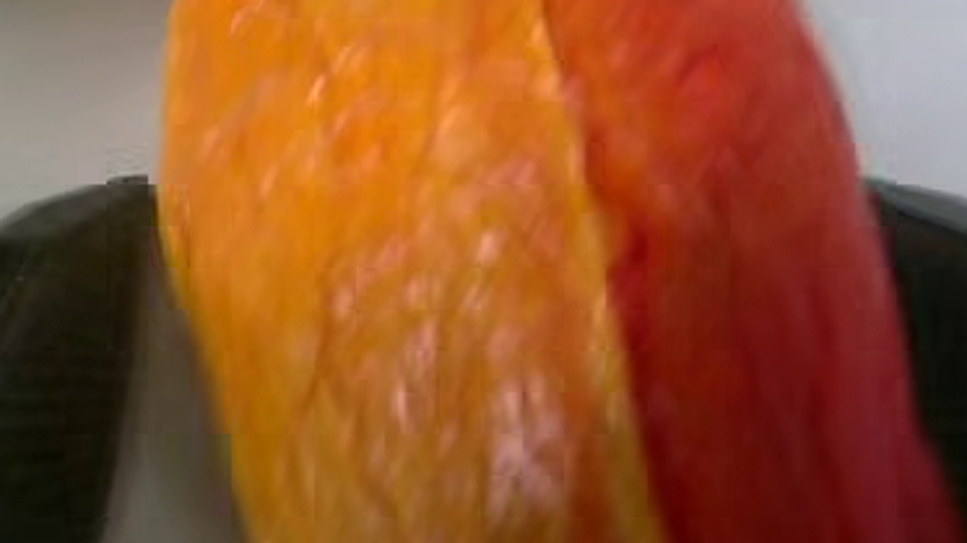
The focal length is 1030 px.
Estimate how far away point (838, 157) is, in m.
0.07
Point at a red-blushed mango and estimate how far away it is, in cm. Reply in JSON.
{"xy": [528, 253], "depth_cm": 5.6}
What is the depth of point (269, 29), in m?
0.07
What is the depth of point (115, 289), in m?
0.08
